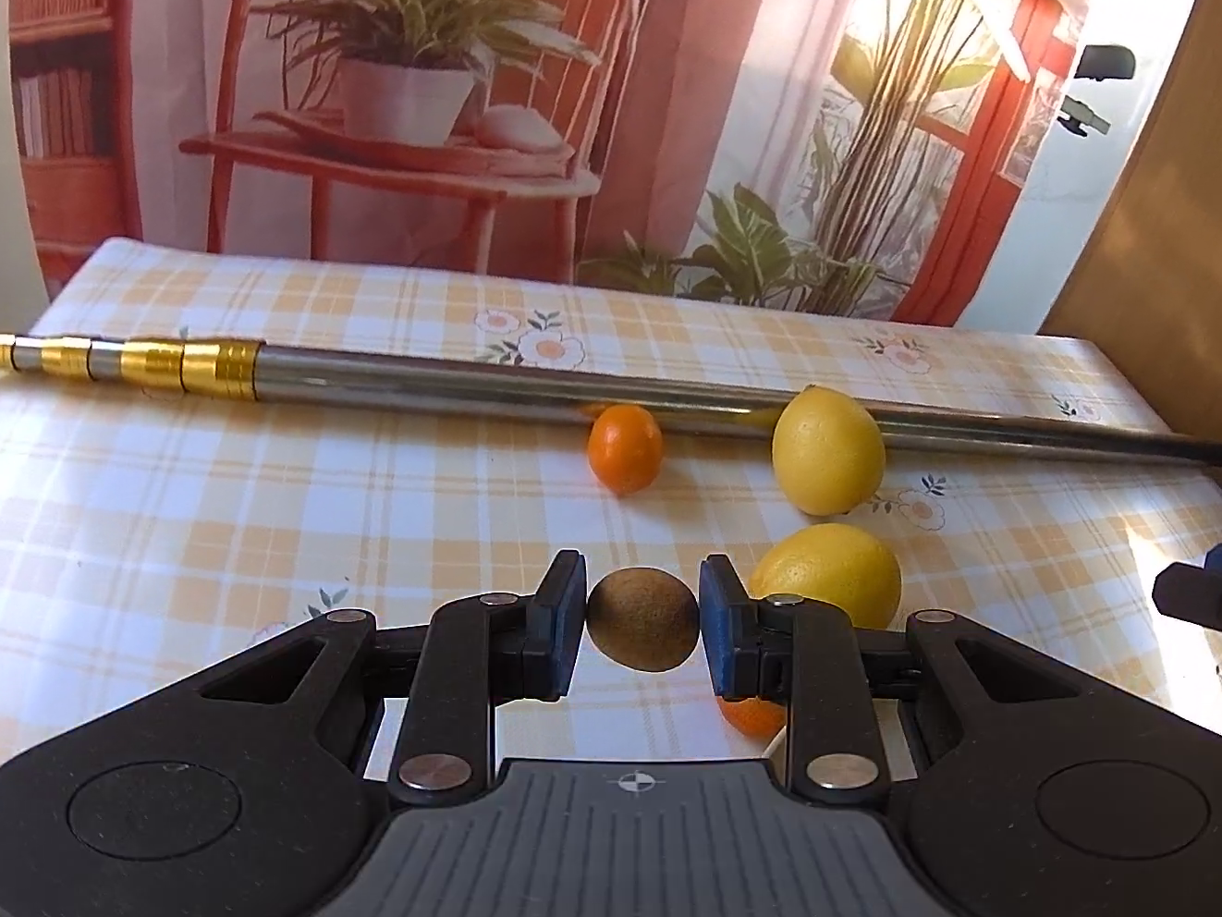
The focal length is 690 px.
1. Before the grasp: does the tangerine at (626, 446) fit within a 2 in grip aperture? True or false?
True
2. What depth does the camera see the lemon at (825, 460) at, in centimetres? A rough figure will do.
31 cm
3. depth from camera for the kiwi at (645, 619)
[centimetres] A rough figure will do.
13 cm
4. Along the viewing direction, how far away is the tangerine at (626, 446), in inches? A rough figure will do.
12 in
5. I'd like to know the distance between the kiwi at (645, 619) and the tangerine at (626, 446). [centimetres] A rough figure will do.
18 cm
